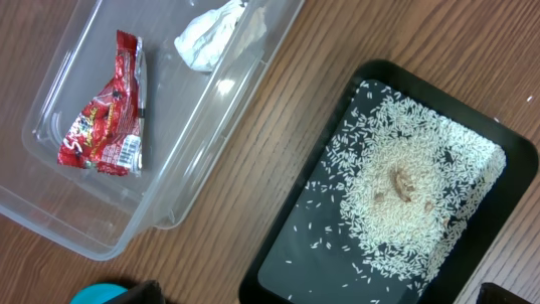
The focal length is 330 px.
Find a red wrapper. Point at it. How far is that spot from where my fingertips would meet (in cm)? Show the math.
Where the fingertips would meet: at (317, 299), depth ~ 9.5 cm
Red wrapper: at (101, 145), depth ~ 30.5 cm
Ahead = object depth - fingertip depth = 30.5 - 9.5 = 21.0 cm
Right of the fingertips ~ -20.4 cm
Down from the fingertips ~ -6.7 cm
Straight-line distance = sqrt(ahead**2 + right**2 + down**2) = sqrt(21.0**2 + (-20.4)**2 + (-6.7)**2) = 30.0 cm
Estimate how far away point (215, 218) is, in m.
0.349
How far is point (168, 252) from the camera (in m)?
0.357
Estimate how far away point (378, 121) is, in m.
0.326
